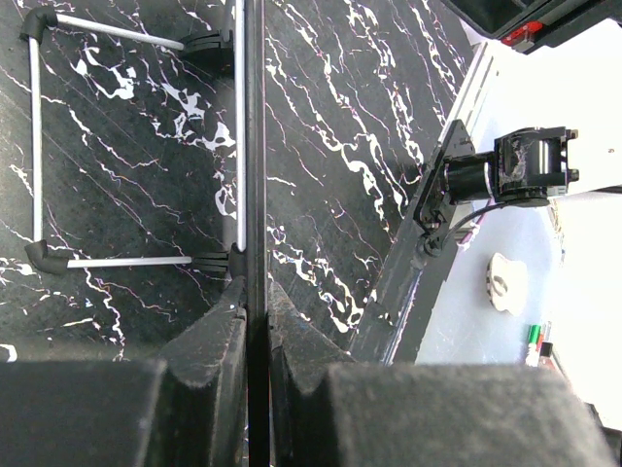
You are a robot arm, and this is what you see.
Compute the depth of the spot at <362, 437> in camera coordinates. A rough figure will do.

Roughly 3 cm.

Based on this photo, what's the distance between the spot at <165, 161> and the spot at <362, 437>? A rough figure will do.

Roughly 29 cm.

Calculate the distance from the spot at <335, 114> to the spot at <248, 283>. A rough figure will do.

Roughly 36 cm.

